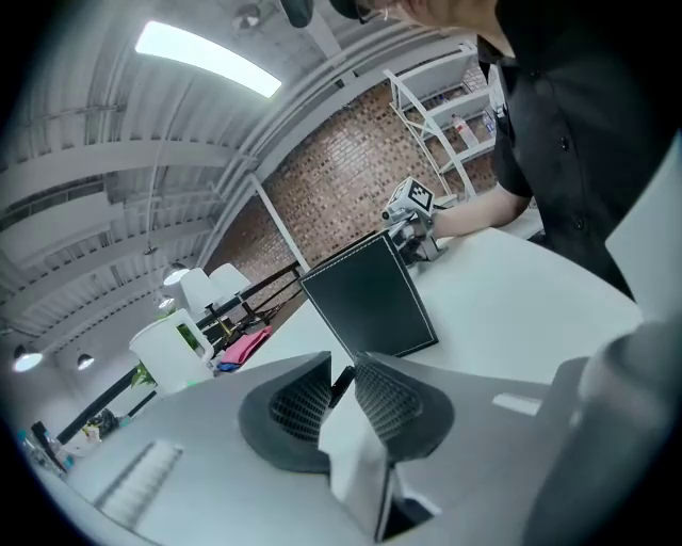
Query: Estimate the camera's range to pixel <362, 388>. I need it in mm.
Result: About 101 mm from the camera.
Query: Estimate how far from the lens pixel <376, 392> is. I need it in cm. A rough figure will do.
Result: 9 cm from the camera.
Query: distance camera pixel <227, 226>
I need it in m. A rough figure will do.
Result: 3.01 m.
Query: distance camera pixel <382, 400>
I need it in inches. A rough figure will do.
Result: Its depth is about 3 in.
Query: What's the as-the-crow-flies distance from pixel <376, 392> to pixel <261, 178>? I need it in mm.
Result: It's about 3119 mm.
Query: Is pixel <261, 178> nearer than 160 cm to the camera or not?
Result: No
